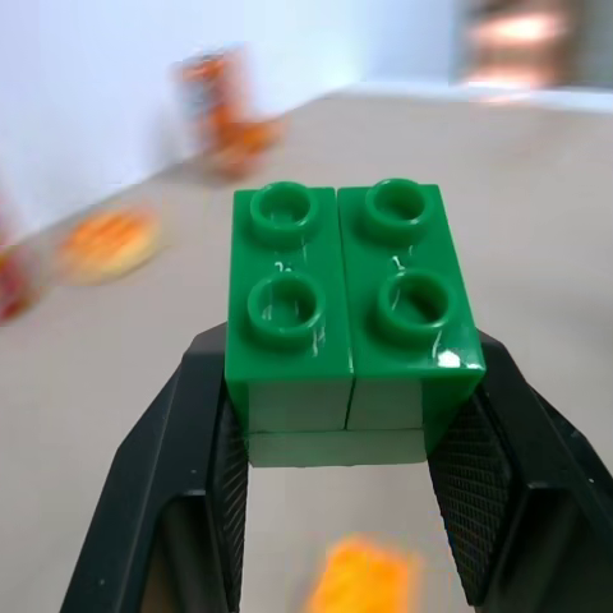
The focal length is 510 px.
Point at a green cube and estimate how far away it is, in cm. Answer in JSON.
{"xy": [289, 354], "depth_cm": 6.8}
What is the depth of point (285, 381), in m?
0.067
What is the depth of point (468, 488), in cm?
7.2
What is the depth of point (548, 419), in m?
0.065
